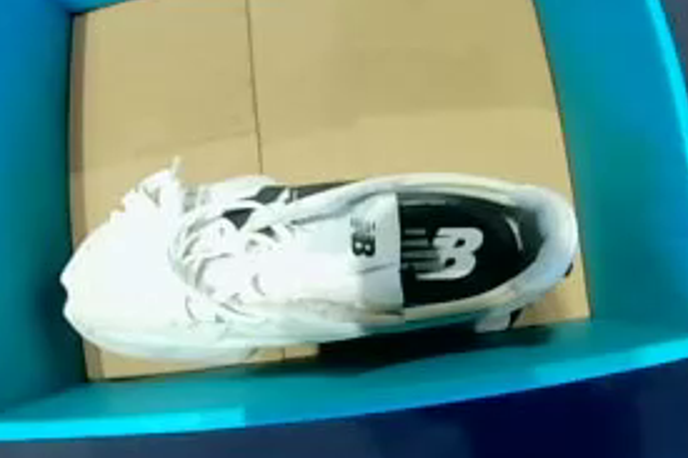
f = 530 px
If you cut the picture in two and binned the half with the white sneaker, which half, left or right, did you bin?
Left
Taking min over x of the image's centre point and the white sneaker, which would be picked, the object or the centre?
The object
